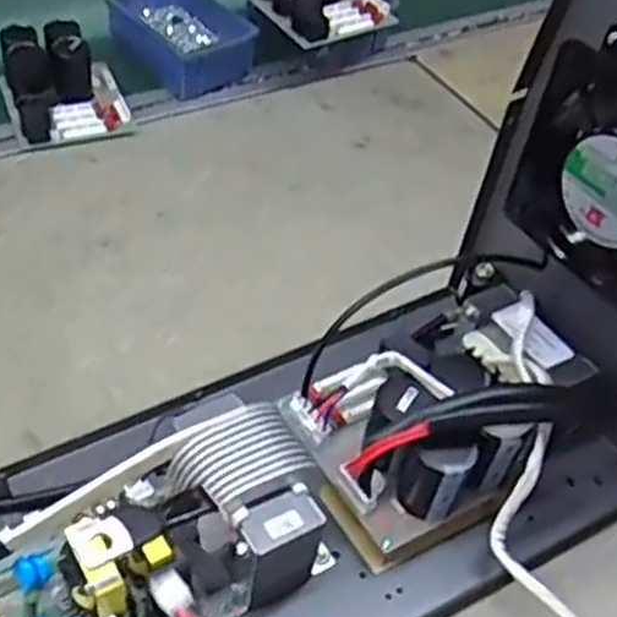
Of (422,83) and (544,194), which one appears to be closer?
(544,194)

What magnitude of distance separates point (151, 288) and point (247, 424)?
0.229m

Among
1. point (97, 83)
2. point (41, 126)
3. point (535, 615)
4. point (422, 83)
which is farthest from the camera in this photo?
point (422, 83)

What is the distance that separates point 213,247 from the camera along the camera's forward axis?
2.290 ft

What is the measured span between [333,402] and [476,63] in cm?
53.5

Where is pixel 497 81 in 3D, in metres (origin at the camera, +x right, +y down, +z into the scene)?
(0.188, -0.230, 0.907)

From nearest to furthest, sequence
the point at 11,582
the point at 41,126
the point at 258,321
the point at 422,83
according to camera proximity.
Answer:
the point at 11,582 < the point at 258,321 < the point at 41,126 < the point at 422,83

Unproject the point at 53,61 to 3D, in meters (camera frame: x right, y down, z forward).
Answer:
(-0.235, -0.227, 0.771)

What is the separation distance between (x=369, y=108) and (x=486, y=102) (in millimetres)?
117

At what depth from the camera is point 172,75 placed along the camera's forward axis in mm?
819

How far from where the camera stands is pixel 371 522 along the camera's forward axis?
1.658 ft

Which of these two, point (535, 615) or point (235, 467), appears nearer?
point (235, 467)

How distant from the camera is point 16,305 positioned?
62.3cm

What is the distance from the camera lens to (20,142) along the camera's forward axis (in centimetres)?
75.2

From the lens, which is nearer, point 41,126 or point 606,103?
point 606,103

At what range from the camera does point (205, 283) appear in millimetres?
674

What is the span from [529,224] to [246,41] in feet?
1.328

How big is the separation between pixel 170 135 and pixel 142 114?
4.7 cm

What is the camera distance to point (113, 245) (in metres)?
0.688

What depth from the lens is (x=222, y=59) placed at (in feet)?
2.692

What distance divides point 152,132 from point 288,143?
12.5cm

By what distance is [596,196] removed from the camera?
1.602 ft

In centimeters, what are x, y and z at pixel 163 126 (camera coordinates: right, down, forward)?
(-13.6, -16.9, 78.8)
